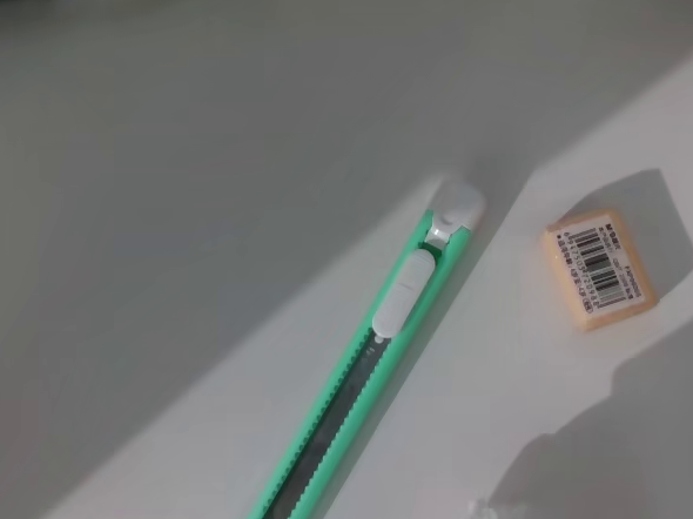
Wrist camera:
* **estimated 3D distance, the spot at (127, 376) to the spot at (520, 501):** 124 millimeters.
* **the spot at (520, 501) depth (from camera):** 200 millimeters.
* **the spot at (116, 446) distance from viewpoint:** 220 millimeters.
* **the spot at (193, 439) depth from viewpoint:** 217 millimeters.
